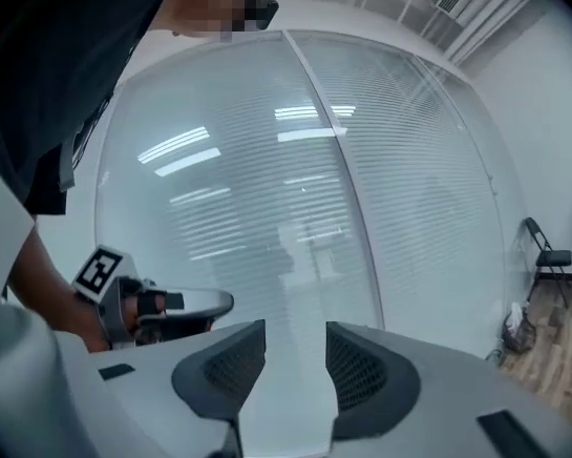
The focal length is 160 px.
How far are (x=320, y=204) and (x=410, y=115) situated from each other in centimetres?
59.4

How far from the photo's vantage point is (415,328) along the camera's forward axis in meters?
0.41

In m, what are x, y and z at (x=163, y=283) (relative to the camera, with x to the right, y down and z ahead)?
(-0.409, 0.171, 0.434)

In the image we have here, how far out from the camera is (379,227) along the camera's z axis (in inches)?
17.60

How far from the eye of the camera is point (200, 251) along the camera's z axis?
0.44 m

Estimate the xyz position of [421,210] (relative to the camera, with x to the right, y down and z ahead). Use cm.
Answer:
(47.3, -7.3, 45.2)

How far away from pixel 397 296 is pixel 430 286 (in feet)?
0.53

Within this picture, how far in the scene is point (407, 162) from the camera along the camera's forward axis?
0.47m

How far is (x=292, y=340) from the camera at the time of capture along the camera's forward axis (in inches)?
16.48

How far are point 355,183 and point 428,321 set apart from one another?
59.3 centimetres

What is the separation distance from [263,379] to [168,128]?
97.2 cm

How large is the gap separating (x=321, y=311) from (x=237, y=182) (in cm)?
46.1

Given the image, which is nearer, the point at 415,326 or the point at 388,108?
the point at 415,326

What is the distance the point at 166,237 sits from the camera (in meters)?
0.45

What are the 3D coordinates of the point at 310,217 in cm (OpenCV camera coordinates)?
(6.9, -3.2, 45.2)

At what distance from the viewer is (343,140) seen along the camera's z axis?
0.47m

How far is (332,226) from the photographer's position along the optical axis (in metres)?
0.45

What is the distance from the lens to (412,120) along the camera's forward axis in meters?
0.48

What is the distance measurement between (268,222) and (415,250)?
494 mm
